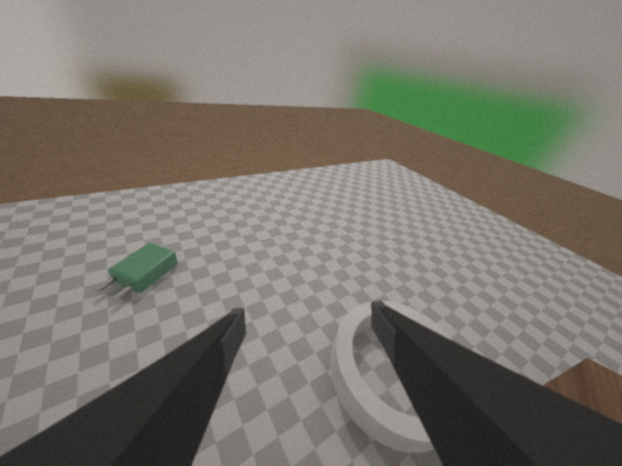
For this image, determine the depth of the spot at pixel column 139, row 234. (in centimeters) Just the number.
28.1
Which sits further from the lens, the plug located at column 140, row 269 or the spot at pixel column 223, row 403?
plug located at column 140, row 269
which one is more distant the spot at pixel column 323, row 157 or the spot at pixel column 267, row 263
spot at pixel column 323, row 157
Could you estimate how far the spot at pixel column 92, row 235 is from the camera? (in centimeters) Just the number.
27.0
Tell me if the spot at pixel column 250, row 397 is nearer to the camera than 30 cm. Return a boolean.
True
